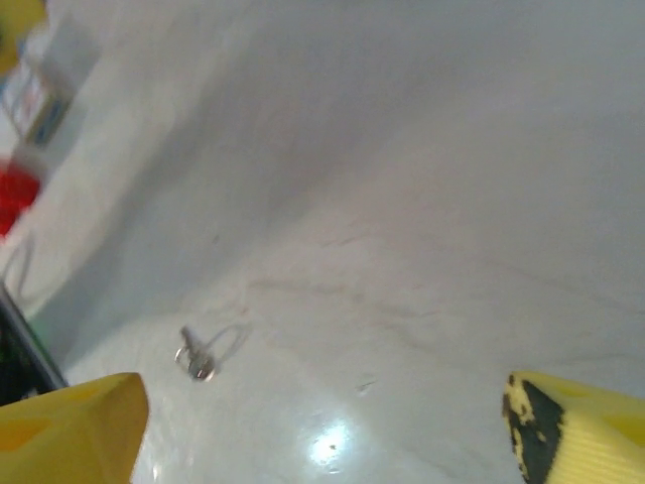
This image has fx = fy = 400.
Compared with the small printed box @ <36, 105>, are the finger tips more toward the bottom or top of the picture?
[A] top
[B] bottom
B
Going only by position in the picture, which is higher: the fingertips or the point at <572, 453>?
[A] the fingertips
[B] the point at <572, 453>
A
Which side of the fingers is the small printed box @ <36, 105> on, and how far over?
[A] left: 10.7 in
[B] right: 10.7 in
A
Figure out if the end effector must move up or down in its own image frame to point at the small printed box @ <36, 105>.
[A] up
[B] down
A
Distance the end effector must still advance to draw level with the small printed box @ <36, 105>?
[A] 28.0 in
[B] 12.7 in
B
